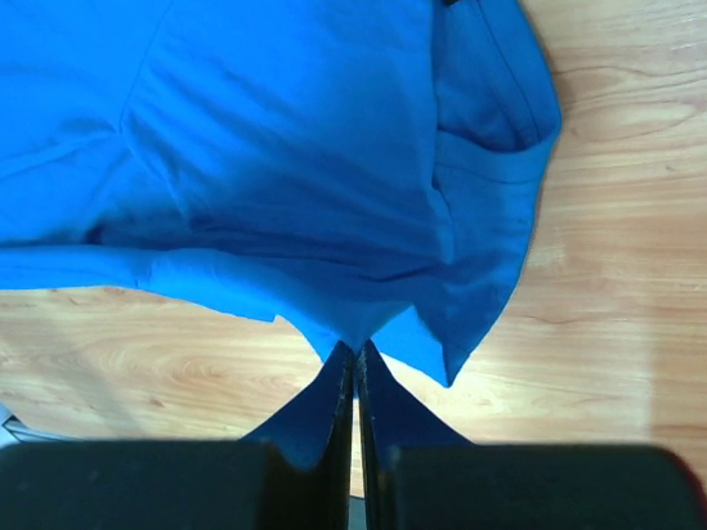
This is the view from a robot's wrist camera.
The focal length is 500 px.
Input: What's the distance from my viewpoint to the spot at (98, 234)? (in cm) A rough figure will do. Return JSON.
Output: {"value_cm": 36}
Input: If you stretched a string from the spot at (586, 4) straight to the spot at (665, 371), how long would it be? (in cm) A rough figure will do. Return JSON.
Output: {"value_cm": 20}
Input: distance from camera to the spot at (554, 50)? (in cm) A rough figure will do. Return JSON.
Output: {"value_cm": 19}
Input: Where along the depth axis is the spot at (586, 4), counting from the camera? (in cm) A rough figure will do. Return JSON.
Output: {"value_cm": 18}
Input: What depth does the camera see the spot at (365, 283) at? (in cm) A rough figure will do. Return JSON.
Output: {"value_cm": 27}
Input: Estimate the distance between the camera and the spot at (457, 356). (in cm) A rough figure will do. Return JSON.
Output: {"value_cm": 28}
